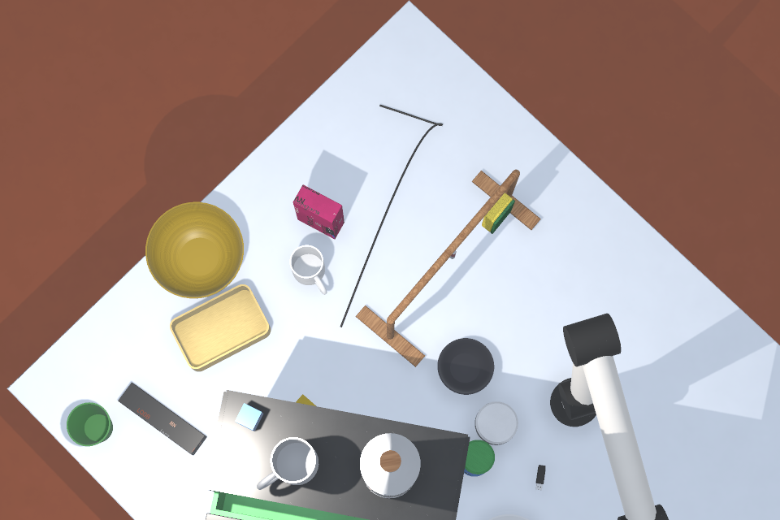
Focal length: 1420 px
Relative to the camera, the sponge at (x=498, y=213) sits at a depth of 2.79 meters.
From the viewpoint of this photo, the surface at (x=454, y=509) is 2.27 meters away.
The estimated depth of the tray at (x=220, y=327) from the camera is 2.89 meters.
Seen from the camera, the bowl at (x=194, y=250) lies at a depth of 2.91 meters.
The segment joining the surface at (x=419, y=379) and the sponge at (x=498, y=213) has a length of 0.38 meters.
